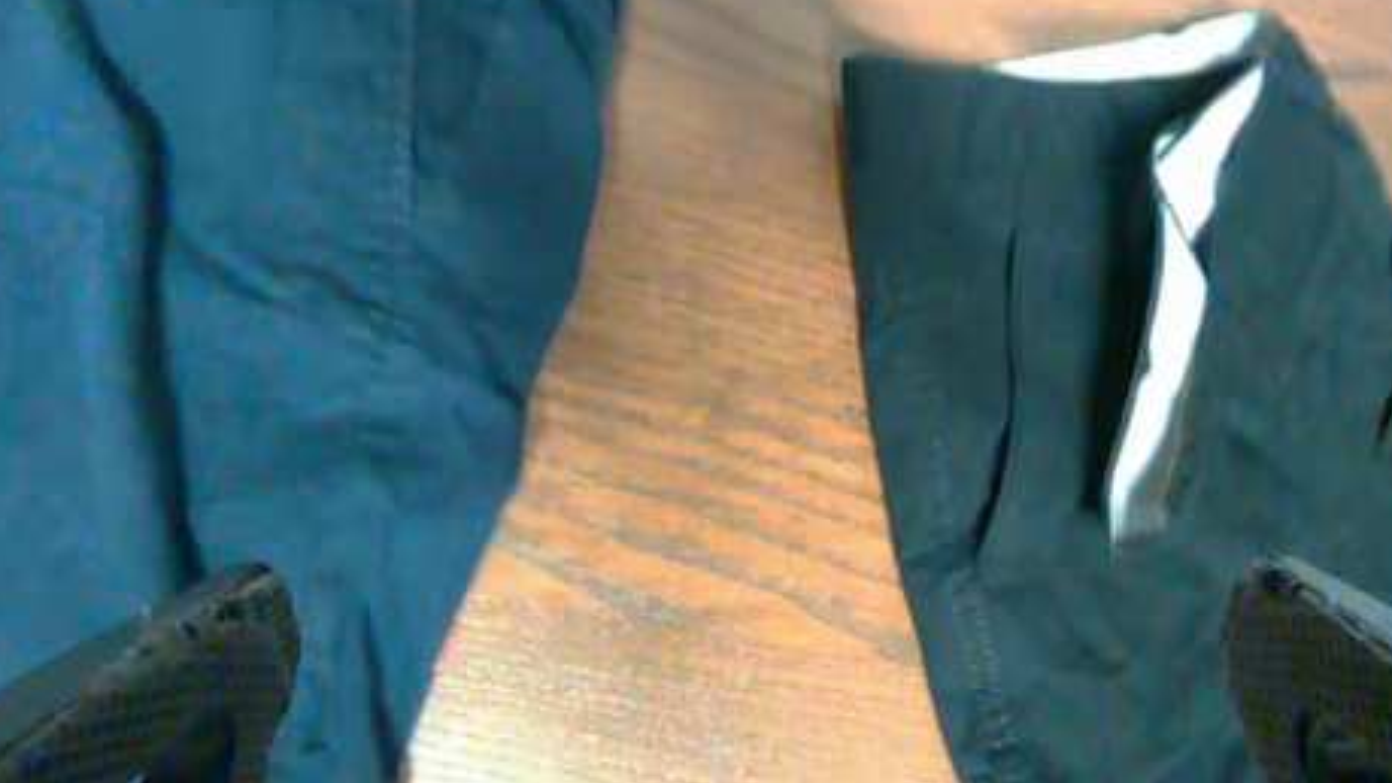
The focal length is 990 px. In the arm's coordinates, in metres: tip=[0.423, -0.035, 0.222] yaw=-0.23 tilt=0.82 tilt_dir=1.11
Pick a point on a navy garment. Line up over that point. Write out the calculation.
Navy garment: pixel (95, 174)
Going straight down, the gripper lands at: (576, 610)
Gap right in the picture ≈ -0.133 m
Gap up in the picture ≈ 0.101 m
Picture right, in the arm's axes = (cos(yaw), sin(yaw)) = (cos(-0.23), sin(-0.23)) = (0.974, -0.228)
Picture up, in the arm's axes = (-sin(yaw), cos(yaw)) = (0.228, 0.974)
Move = gap right × picture right + gap up × picture up = -0.133 × (0.974, -0.228) + 0.101 × (0.228, 0.974) = (-0.107, 0.129) m
Target = tip + move = (0.423, -0.035) + (-0.107, 0.129) = (0.316, 0.094) m
Length of the move = √((-0.107)² + 0.129²) = 0.168 m
Already lined up (within 0.02 m)? 0.168 ≥ 0.02, so no
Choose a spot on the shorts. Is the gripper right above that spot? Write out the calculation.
Shorts: pixel (1244, 417)
Going straight down, the gripper lands at: (576, 610)
Gap right in the picture ≈ 0.249 m
Gap up in the picture ≈ 0.074 m
Picture right, in the arm's axes = (cos(yaw), sin(yaw)) = (cos(-0.23), sin(-0.23)) = (0.974, -0.228)
Picture up, in the arm's axes = (-sin(yaw), cos(yaw)) = (0.228, 0.974)
Move = gap right × picture right + gap up × picture up = 0.249 × (0.974, -0.228) + 0.074 × (0.228, 0.974) = (0.259, 0.015) m
Target = tip + move = (0.423, -0.035) + (0.259, 0.015) = (0.682, -0.020) m
Length of the move = √(0.259² + 0.015²) = 0.259 m
Lined up (within 0.02 m)? 0.259 ≥ 0.02, so no
